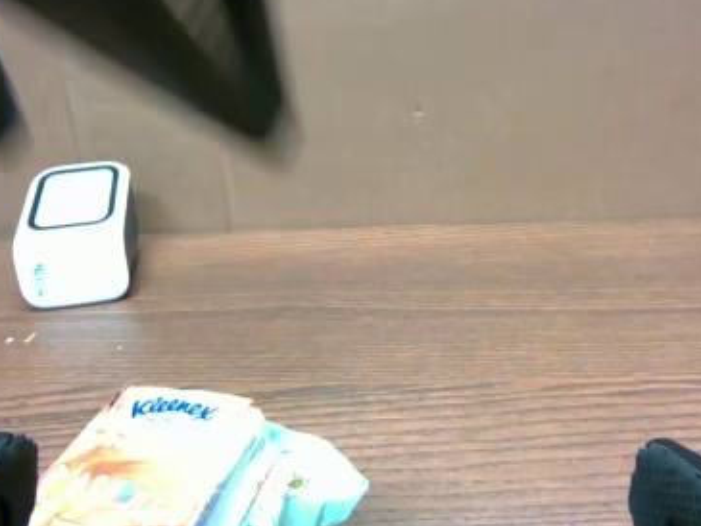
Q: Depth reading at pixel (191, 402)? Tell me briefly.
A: The distance between the lens and pixel (191, 402) is 196 millimeters.
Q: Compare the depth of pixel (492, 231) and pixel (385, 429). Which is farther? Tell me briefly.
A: Of the two, pixel (492, 231) and pixel (385, 429), the farther is pixel (492, 231).
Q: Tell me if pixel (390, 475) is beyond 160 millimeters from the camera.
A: yep
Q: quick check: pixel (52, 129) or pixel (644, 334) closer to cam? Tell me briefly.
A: In the depth comparison of pixel (52, 129) and pixel (644, 334), the closer one is pixel (644, 334).
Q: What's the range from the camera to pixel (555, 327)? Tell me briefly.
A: In this image, the depth of pixel (555, 327) is roughly 456 millimeters.
